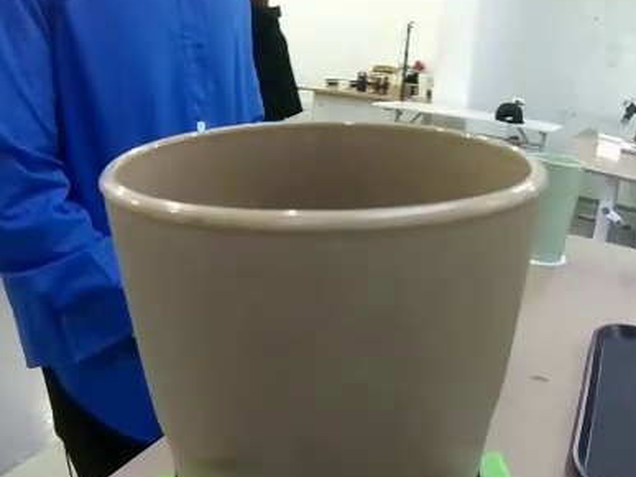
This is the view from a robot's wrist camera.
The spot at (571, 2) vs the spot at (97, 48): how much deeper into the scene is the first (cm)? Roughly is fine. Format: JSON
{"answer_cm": 338}

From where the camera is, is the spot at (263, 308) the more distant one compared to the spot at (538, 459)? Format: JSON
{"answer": false}

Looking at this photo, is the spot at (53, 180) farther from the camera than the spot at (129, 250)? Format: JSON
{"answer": true}

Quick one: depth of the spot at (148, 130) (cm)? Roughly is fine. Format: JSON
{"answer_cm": 58}

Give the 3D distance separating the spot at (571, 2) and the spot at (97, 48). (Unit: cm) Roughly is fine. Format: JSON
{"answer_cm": 426}

